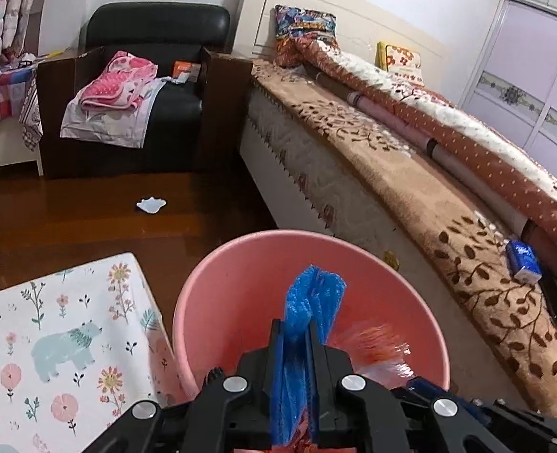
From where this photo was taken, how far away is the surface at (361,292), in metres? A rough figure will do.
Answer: From the lens, the surface at (361,292) is about 0.30m away.
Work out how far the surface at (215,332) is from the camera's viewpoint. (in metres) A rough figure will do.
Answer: The distance between the lens and the surface at (215,332) is 0.26m.
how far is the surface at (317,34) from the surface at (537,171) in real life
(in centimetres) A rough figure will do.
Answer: The 3D distance between the surface at (537,171) and the surface at (317,34) comes to 142cm.
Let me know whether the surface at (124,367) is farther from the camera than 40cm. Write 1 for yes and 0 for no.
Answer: 0
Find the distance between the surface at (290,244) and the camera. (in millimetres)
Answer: From where the picture was taken, the surface at (290,244) is about 285mm away.
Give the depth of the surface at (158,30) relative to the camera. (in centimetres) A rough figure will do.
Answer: The surface at (158,30) is at a depth of 122cm.
